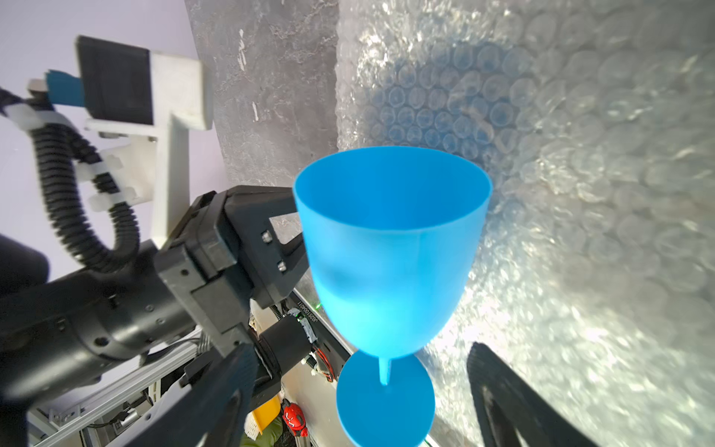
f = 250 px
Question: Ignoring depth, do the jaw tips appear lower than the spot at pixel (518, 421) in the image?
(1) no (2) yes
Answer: (1) no

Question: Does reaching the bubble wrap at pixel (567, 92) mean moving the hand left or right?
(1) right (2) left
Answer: (1) right

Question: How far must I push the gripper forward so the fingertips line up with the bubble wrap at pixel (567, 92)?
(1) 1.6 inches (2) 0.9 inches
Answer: (1) 1.6 inches

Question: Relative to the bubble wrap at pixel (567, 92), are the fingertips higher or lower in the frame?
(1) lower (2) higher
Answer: (1) lower

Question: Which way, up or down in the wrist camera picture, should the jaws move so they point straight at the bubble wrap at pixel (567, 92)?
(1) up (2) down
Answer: (1) up

